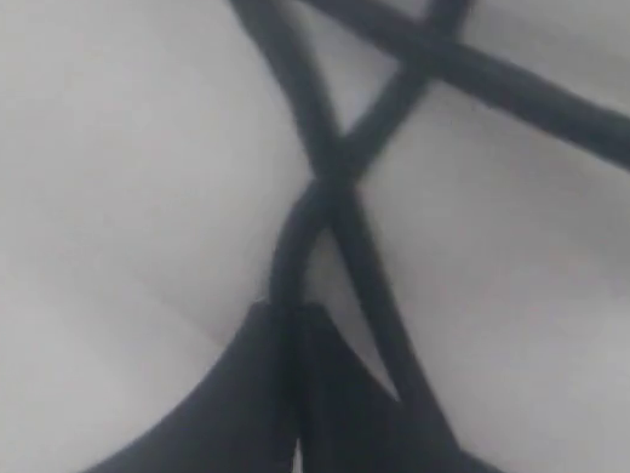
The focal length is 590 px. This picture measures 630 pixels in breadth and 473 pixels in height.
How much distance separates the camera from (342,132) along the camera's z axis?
0.354 feet

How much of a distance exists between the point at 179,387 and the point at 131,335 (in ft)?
0.051

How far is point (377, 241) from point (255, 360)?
3.6 cm

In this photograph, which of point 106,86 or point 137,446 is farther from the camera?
point 106,86

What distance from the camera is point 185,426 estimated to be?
7.2cm

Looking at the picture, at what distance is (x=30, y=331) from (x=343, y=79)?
0.090 meters

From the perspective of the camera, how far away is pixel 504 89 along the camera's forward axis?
10.1 centimetres

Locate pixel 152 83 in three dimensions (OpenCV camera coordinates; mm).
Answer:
(-30, -28, 108)

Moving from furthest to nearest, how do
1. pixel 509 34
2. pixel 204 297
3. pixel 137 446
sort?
pixel 204 297 → pixel 509 34 → pixel 137 446

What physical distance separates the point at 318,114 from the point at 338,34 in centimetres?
1.4

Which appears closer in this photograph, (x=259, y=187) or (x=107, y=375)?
(x=259, y=187)

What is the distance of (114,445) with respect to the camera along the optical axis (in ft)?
0.466

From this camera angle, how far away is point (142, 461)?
63 mm

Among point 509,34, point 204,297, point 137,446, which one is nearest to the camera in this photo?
point 137,446

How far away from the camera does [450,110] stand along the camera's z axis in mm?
104

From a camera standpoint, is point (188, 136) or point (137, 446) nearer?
point (137, 446)

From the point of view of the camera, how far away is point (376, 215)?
0.113m

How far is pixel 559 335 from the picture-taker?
0.373ft

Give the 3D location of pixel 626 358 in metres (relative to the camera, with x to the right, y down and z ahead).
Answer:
(0.056, 0.022, 0.112)

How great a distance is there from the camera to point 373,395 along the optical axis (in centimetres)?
8.2

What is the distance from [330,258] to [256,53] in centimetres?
4.1

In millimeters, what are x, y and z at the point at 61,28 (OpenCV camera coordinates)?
(-48, -39, 109)

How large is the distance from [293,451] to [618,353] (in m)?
0.061
